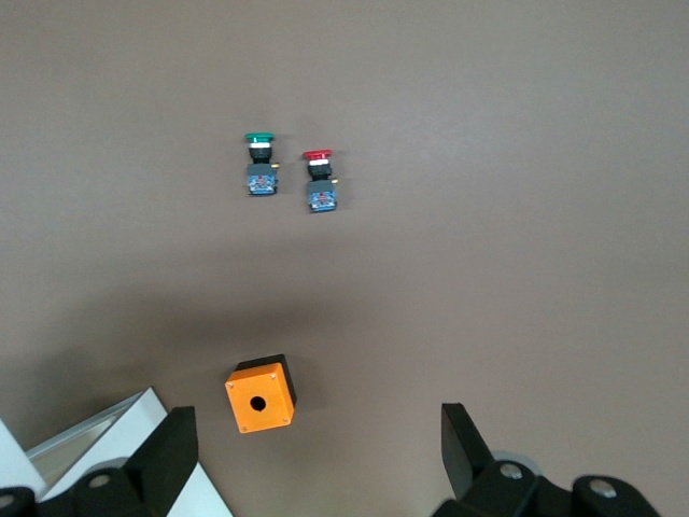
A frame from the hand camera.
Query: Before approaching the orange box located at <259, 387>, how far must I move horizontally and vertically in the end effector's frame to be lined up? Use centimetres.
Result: left by 10.2 cm, then down by 15.5 cm
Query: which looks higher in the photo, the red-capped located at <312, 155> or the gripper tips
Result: the red-capped located at <312, 155>
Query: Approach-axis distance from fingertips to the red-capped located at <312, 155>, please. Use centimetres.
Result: approximately 38.7 cm
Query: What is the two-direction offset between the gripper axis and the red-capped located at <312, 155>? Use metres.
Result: left by 0.029 m, then up by 0.149 m
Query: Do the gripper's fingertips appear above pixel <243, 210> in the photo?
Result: no
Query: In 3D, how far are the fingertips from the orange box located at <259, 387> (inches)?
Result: approximately 16.6 in
